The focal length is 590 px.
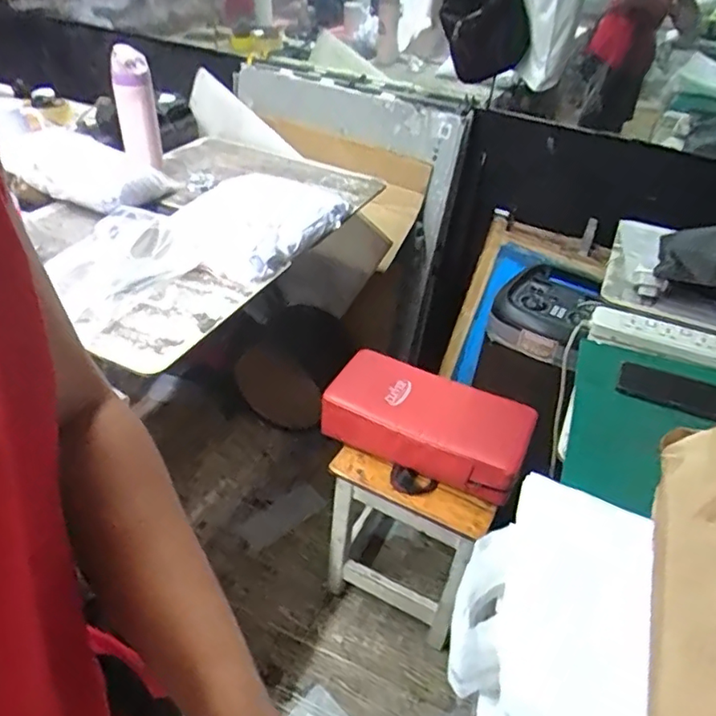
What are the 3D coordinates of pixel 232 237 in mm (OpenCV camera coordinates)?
(-235, -226, 1107)

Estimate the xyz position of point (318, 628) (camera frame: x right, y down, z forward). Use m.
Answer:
(-0.094, 0.637, 1.394)

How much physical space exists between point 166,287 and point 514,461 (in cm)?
70.2

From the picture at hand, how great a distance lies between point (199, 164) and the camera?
1.34 metres

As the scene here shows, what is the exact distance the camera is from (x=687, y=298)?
1.14m

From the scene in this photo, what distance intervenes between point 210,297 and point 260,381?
0.81 m

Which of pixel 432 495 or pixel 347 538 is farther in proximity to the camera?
pixel 347 538

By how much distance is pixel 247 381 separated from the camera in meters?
1.83

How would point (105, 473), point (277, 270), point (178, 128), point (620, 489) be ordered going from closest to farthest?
point (105, 473) < point (620, 489) < point (277, 270) < point (178, 128)

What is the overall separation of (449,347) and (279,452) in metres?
0.70

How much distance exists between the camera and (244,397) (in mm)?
1834

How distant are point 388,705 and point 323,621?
231 mm

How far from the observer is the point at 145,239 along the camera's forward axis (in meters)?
1.04

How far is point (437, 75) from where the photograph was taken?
2132 millimetres

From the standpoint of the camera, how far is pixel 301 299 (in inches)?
72.32

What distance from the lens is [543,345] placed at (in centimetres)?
118.4

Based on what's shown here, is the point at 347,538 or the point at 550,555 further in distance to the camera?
the point at 347,538

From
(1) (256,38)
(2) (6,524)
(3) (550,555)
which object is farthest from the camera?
(1) (256,38)

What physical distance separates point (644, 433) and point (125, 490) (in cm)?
78.6

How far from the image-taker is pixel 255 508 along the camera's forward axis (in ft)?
5.50

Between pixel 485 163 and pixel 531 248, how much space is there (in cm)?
29.0

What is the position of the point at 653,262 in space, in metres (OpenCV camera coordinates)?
(0.633, -0.203, 1.264)
